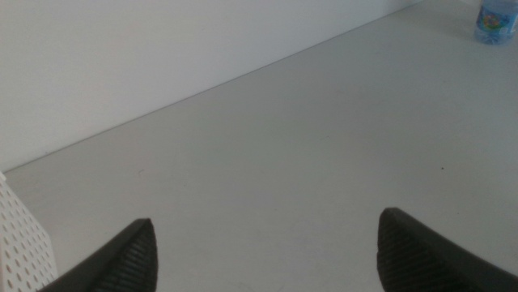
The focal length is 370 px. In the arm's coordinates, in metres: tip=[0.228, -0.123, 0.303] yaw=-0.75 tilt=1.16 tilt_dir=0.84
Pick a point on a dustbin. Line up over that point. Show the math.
Dustbin: pixel (20, 246)
Spot straight below the gripper: below the image
Error right in the image ≈ -0.258 m
Error up in the image ≈ 0.134 m
Image right, in the arm's axes = (cos(yaw), sin(yaw)) = (cos(-0.75), sin(-0.75)) = (0.732, -0.682)
Image up, in the arm's axes = (-sin(yaw), cos(yaw)) = (0.682, 0.732)
Move = error right · image right + error up · image up = -0.258 · (0.732, -0.682) + 0.134 · (0.682, 0.732) = (-0.097, 0.274) m
New position = tip + move = (0.228, -0.123) + (-0.097, 0.274) = (0.131, 0.151) m
Length of the move = √((-0.097)² + 0.274²) = 0.291 m
Lined up before moving (within 0.02 m)? 0.291 ≥ 0.02, so no
